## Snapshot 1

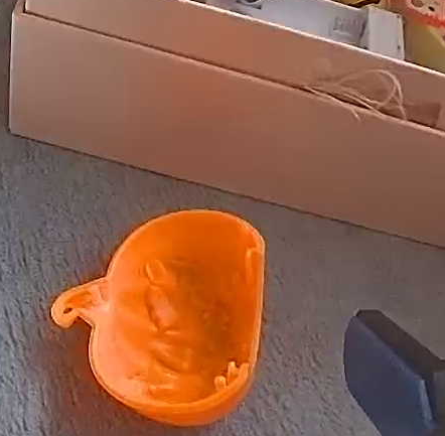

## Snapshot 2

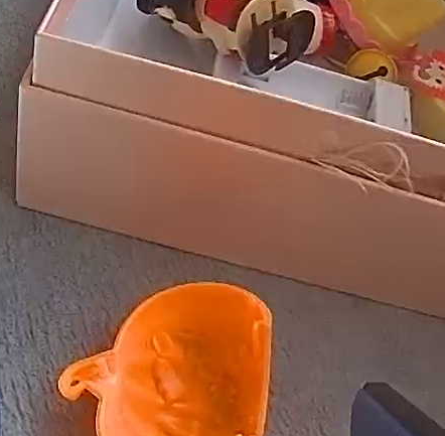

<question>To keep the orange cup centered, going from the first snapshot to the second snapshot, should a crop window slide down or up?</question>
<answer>down</answer>
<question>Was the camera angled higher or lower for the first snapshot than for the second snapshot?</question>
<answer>lower</answer>
